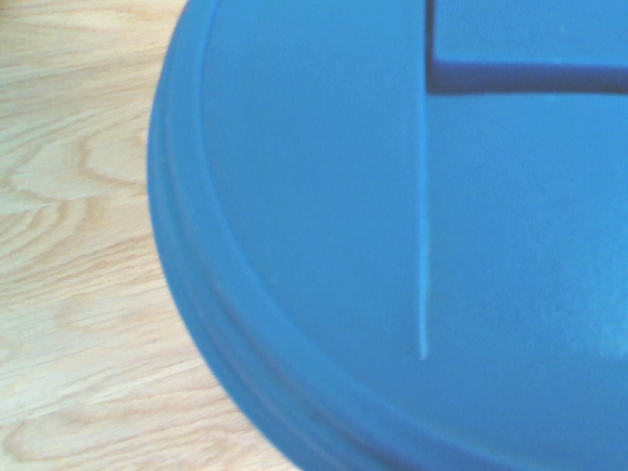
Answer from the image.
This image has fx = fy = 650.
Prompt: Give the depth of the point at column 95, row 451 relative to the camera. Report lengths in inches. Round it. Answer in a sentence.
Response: Seen from the camera, the point at column 95, row 451 lies at a depth of 11 in.

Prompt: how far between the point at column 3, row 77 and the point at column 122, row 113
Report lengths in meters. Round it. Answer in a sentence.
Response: The distance of the point at column 3, row 77 from the point at column 122, row 113 is about 0.07 m.

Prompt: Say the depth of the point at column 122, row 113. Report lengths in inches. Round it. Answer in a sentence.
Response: Relative to the camera, the point at column 122, row 113 sits at a depth of 14 in.

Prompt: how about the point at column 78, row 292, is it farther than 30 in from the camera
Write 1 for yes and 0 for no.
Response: 0

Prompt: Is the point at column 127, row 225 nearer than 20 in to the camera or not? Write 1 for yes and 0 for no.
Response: 1

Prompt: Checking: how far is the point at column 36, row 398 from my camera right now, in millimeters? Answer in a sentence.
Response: The estimated depth of the point at column 36, row 398 from the camera is 290 mm.

